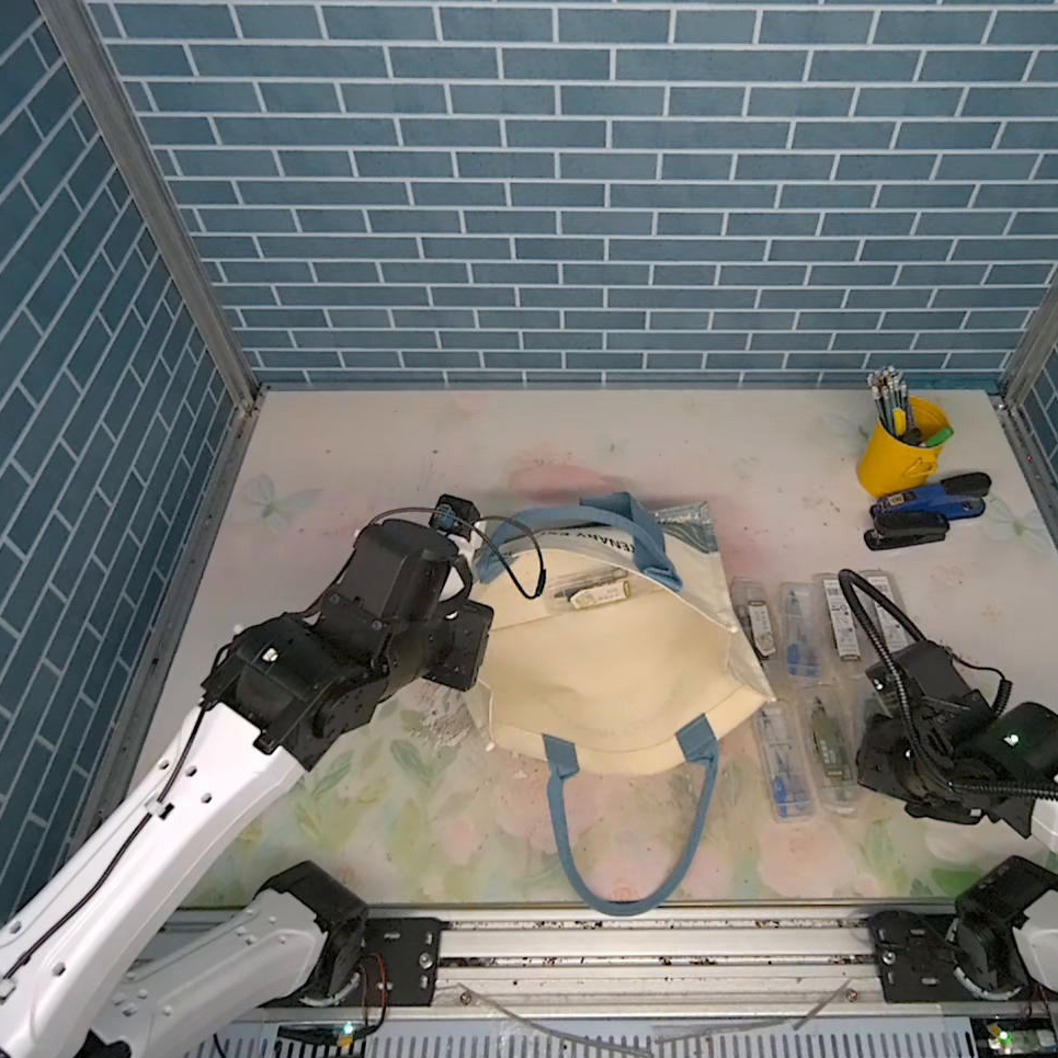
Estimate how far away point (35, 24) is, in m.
0.828
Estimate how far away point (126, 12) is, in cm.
86.2
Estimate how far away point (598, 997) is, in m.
0.744
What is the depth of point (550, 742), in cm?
80.2
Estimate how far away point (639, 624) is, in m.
0.977
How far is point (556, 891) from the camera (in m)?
0.794
